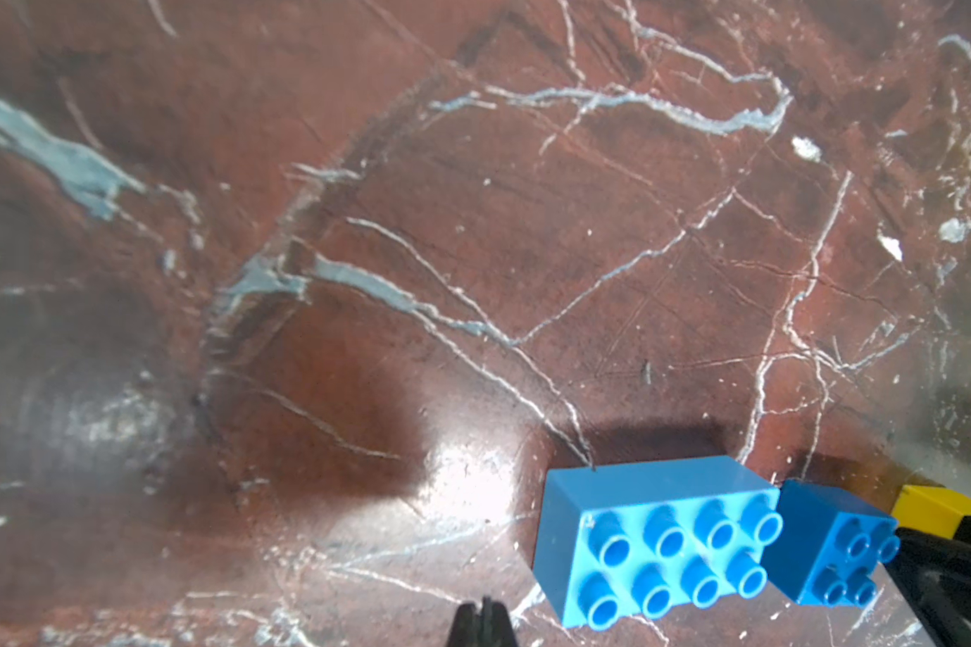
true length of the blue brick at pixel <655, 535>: 7cm
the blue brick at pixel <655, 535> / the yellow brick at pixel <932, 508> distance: 15cm
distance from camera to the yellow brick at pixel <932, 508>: 18cm
